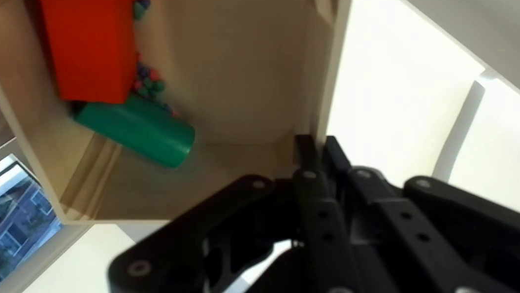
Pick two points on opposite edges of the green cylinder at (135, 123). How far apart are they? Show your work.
True size ~ 3.0 cm
Edges: (124, 146), (148, 99)
Size in the image = sqrt((148 - 124)**2 + (146 - 99)**2) = 53 px
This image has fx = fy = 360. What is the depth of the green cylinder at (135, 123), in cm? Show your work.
Depth = focal length * true size / size in the image = 360 * 3.0 / 53 = 20.4 cm
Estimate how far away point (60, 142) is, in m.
0.183
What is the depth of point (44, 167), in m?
0.168
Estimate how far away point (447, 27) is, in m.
1.288
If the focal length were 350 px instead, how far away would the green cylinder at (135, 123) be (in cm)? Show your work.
Depth = focal length * true size / size in the image = 350 * 3.0 / 53 = 19.8 cm
